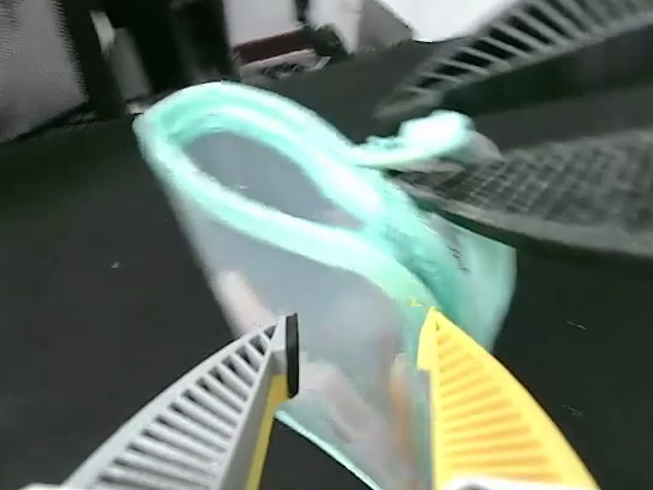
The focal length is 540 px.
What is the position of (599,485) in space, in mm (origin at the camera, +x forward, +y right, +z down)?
(305, 151, 133)

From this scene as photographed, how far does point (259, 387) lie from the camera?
10.9cm

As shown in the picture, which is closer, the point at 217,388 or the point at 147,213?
the point at 217,388

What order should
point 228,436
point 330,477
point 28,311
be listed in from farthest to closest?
point 28,311
point 330,477
point 228,436

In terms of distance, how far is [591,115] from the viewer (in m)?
0.514

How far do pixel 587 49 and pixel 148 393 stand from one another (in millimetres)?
319

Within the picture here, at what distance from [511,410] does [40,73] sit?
0.597 m

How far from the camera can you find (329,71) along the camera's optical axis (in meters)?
0.566

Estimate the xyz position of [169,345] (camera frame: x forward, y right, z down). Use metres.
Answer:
(0.367, -0.105, 0.067)

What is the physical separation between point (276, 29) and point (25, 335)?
4.942 ft

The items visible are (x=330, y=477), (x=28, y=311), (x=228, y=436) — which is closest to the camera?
(x=228, y=436)

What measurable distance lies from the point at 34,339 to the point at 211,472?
340mm

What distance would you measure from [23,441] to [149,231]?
170mm

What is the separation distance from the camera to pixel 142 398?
345mm

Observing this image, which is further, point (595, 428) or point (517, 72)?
point (595, 428)

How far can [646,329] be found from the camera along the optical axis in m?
0.366

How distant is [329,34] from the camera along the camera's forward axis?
169.4 centimetres

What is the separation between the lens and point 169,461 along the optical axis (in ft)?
0.291

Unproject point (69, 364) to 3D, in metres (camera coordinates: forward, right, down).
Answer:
(0.360, -0.169, 0.078)

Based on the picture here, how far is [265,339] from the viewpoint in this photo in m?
0.125

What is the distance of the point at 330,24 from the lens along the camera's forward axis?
173.5cm

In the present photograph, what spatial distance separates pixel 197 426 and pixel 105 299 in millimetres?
326

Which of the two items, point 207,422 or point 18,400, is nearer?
point 207,422
